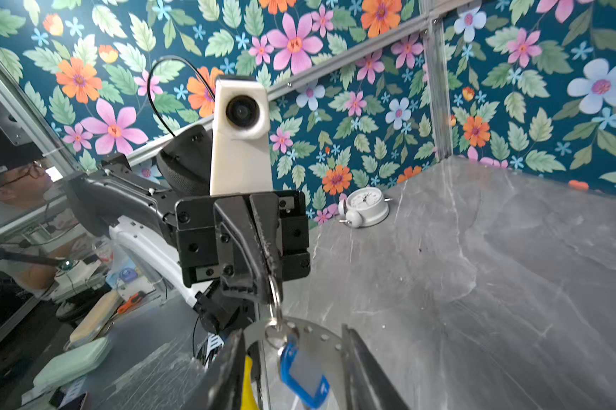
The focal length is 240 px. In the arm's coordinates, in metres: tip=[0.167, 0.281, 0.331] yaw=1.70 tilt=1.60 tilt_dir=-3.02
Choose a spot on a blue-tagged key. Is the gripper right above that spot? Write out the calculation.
Blue-tagged key: at (298, 376)
Going straight down, the gripper lands: below the picture
Gap right in the picture ≈ -0.009 m
Gap up in the picture ≈ 0.007 m
Picture right, in the arm's axes = (cos(yaw), sin(yaw)) = (cos(1.70), sin(1.70)) = (-0.129, 0.992)
Picture up, in the arm's axes = (-sin(yaw), cos(yaw)) = (-0.992, -0.129)
Move = gap right × picture right + gap up × picture up = -0.009 × (-0.129, 0.992) + 0.007 × (-0.992, -0.129) = (-0.006, -0.010) m
Target = tip + move = (0.167, 0.281) + (-0.006, -0.010) = (0.161, 0.271) m
Length of the move = √((-0.006)² + (-0.010)²) = 0.012 m
Lined up (within 0.02 m)? 0.012 < 0.02, so yes
